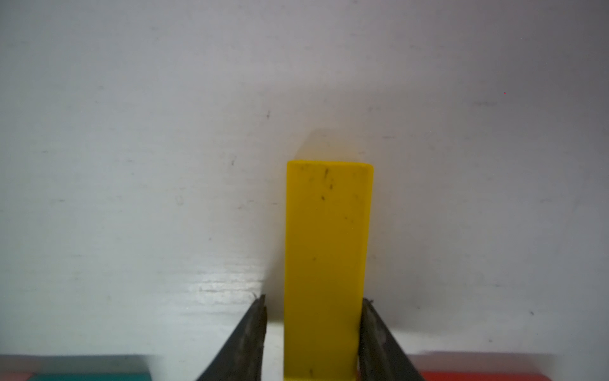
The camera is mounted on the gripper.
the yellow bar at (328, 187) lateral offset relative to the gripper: Right by 0.3 cm
